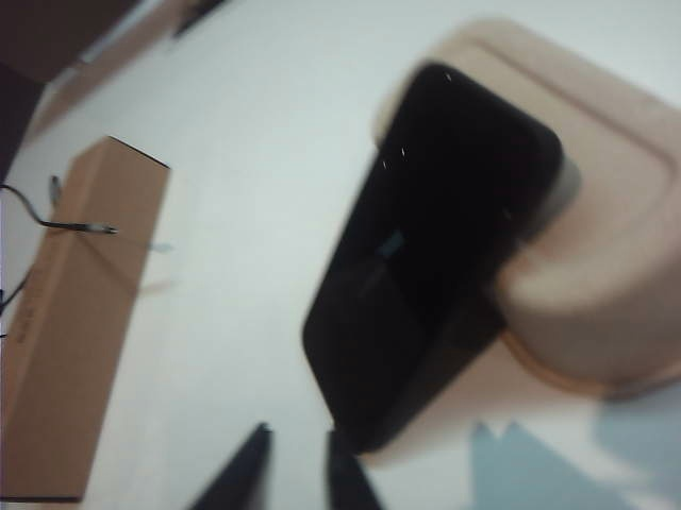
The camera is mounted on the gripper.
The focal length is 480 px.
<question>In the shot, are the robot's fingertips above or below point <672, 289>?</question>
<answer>The robot's fingertips appear below point <672, 289> in the shot.</answer>
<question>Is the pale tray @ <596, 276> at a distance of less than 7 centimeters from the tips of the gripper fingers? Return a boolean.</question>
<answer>False</answer>
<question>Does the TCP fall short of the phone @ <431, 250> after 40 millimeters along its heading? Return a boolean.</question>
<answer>True</answer>
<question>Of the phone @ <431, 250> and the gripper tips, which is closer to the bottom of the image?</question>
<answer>The gripper tips are nearer the bottom of the image than the phone @ <431, 250>.</answer>
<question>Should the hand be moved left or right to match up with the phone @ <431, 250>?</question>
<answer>Right, as far as I can tell.</answer>
